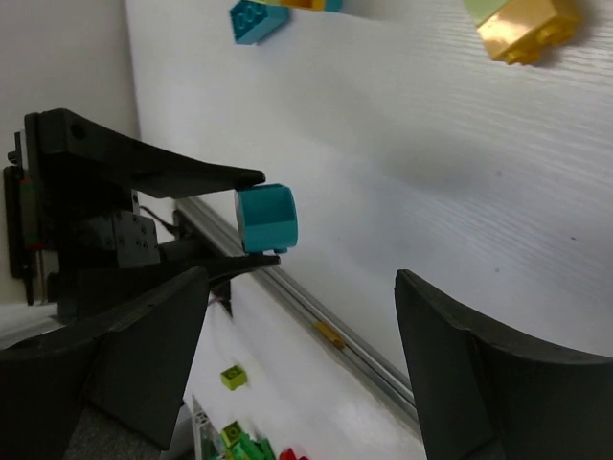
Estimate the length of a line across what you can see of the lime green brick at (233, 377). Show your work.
Actual span ≈ 3.9 cm
Endpoints: (223, 383), (244, 372)
Apparent span = √((244 - 223)² + (383 - 372)²) = 24 px
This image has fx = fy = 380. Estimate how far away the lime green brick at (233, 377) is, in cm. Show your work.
Depth = focal length × actual span / apparent span = 380 × 3.9 / 24 = 61.8 cm
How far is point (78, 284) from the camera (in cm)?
15.4
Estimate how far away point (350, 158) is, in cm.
31.5
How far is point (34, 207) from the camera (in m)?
0.159
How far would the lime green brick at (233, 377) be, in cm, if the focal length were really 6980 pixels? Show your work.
Depth = focal length × actual span / apparent span = 6980 × 3.9 / 24 = 1134.2 cm
